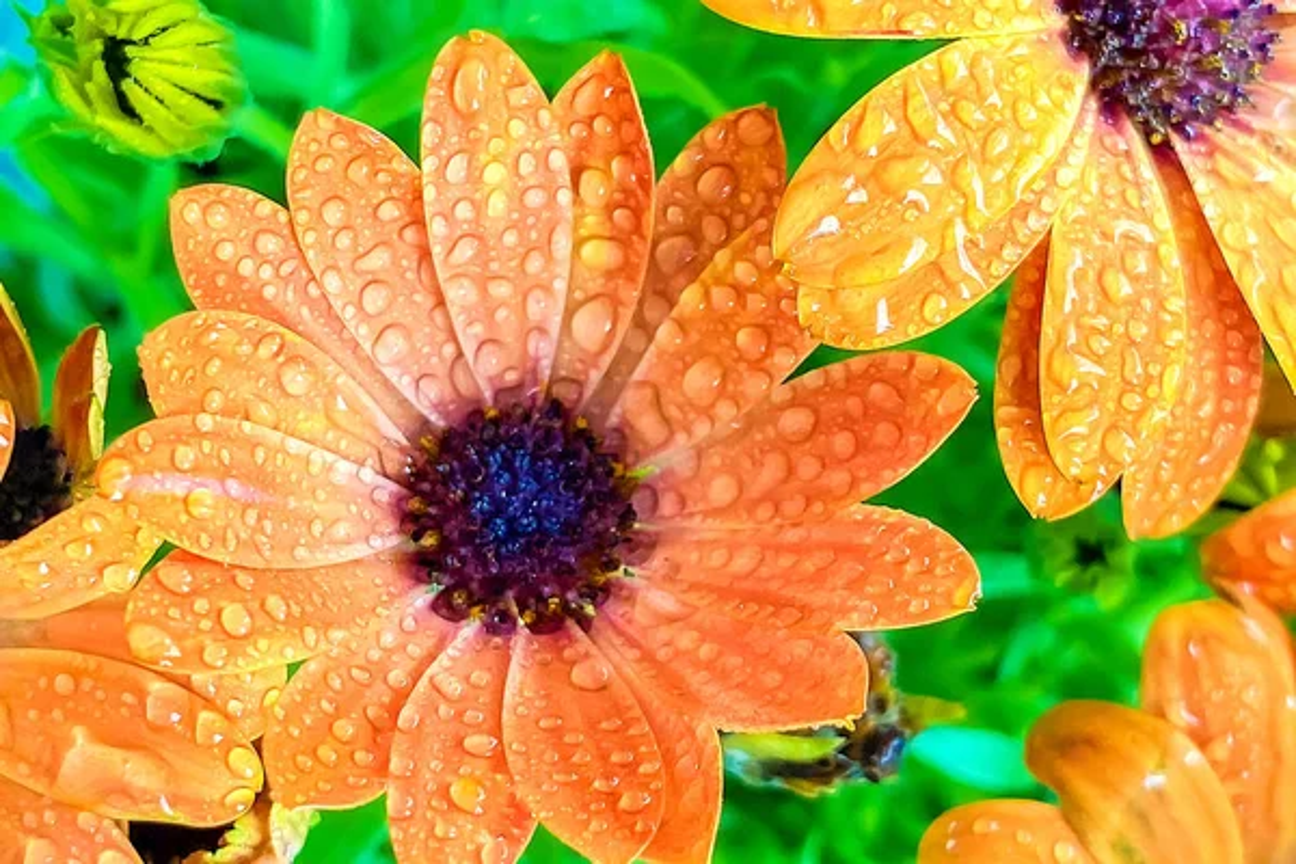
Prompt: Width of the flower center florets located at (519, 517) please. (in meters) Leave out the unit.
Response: 0.015

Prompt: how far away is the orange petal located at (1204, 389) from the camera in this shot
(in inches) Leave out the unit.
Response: 5.5

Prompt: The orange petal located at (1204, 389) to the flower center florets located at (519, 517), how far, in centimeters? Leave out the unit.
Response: 4.7

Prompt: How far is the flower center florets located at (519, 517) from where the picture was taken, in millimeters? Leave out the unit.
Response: 152

